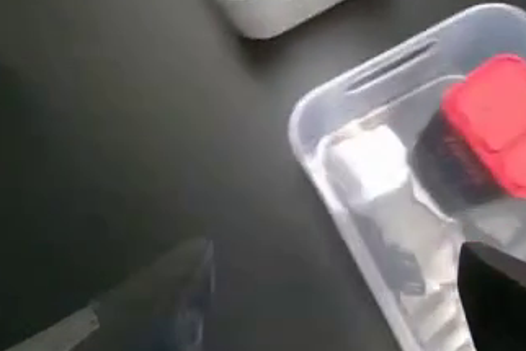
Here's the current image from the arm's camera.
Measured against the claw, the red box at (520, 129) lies right.
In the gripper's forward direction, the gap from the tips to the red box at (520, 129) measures 15 cm.
